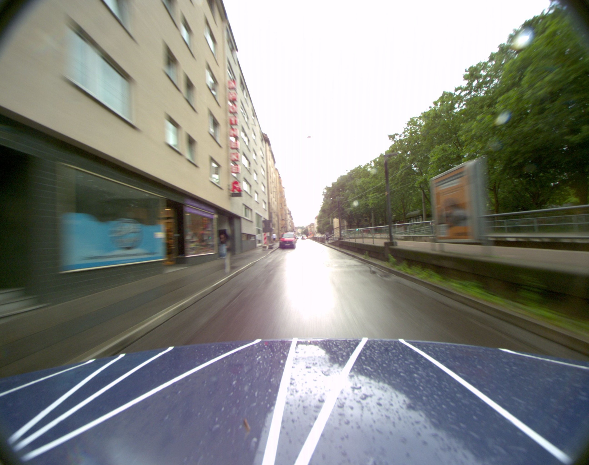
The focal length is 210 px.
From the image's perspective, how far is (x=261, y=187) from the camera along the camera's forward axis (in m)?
29.4

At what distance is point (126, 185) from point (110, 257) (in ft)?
7.09

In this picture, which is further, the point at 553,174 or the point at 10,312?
the point at 553,174

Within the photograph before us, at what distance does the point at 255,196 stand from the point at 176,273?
18.0 m

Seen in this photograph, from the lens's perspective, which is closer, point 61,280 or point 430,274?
point 61,280

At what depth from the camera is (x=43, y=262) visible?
13.3 feet

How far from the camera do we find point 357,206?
47.4 meters

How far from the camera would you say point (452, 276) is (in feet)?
16.6

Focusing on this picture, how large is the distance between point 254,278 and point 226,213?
7794mm

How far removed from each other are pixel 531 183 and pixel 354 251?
1640 cm

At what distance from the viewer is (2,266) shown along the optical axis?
392cm

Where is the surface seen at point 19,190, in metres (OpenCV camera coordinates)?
(-5.24, -0.85, 3.92)

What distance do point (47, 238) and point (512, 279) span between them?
9.10 meters

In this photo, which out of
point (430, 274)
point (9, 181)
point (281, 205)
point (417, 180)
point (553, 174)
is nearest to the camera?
point (9, 181)

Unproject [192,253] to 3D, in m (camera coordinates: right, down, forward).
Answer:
(-5.38, 0.99, 10.81)

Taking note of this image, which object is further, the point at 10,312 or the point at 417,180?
the point at 417,180

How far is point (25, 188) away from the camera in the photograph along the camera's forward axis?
3.94 m

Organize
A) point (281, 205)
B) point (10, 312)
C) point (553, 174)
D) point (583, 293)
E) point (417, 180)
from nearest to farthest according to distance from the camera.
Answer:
point (583, 293) < point (10, 312) < point (553, 174) < point (417, 180) < point (281, 205)

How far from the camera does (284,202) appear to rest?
6271 centimetres

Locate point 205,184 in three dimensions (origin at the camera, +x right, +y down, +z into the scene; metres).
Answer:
(-4.74, -2.65, 10.91)

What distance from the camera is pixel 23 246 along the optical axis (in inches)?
153

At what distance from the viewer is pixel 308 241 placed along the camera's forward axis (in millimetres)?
57367

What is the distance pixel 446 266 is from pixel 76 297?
29.3ft
